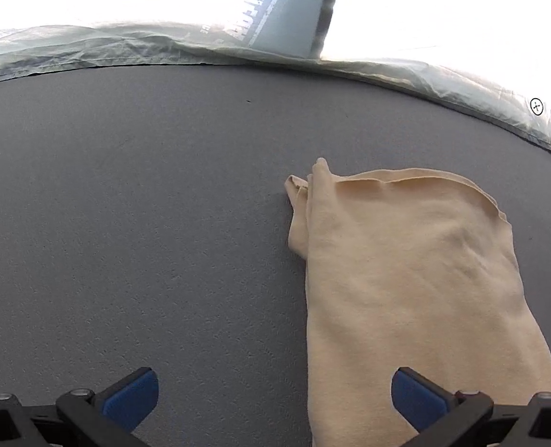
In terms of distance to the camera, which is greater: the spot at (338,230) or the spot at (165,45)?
The spot at (165,45).
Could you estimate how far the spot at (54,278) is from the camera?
About 21.5 cm.
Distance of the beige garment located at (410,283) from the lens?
About 20.1 cm.
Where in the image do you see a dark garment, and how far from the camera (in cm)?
Can't see any dark garment.
